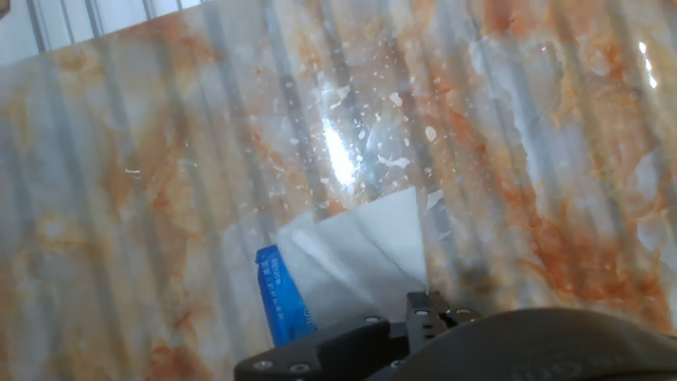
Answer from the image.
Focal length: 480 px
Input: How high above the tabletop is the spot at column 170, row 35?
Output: 0.0 cm
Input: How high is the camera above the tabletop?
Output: 38.3 cm
